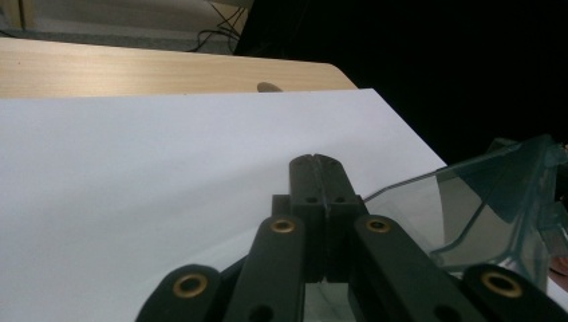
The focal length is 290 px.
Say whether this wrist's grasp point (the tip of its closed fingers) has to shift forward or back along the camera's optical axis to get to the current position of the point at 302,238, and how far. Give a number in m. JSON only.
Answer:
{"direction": "back", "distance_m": 0.047}

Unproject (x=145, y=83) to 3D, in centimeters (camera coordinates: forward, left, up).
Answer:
(30.8, 14.8, 8.2)

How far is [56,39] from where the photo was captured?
1243mm

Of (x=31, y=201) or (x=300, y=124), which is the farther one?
(x=300, y=124)

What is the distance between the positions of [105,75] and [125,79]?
18 mm

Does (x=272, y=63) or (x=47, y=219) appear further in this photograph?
(x=272, y=63)

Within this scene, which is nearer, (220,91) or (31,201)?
(31,201)

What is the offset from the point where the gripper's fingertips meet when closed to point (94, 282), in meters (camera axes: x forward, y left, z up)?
(0.045, 0.114, -0.059)

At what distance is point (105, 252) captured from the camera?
17.0 centimetres

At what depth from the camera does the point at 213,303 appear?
52 millimetres

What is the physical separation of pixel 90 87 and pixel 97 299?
200 millimetres

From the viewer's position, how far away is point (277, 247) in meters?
0.063

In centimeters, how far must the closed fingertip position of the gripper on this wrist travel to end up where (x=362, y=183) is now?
24.9

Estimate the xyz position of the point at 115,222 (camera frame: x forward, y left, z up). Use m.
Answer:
(0.184, 0.107, -0.039)

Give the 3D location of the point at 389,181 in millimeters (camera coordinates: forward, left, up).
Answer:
(378, -136, -27)

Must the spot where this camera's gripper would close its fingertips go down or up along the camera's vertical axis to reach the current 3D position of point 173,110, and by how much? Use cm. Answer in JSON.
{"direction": "up", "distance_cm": 5.4}

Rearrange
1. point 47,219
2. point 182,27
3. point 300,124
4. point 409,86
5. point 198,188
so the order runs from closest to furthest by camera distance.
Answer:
point 47,219
point 198,188
point 300,124
point 409,86
point 182,27

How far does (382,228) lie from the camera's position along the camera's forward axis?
69 millimetres

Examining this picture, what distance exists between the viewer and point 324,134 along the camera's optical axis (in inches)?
14.77

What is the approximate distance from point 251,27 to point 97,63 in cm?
108.5

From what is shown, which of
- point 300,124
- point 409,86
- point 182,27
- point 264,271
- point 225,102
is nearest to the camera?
point 264,271

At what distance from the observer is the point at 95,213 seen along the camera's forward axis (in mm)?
181

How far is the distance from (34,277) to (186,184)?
0.103 meters

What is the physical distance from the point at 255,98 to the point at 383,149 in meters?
0.207

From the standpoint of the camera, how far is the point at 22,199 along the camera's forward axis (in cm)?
16.7

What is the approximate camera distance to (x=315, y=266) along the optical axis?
0.257 feet

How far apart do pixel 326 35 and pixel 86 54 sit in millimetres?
1000
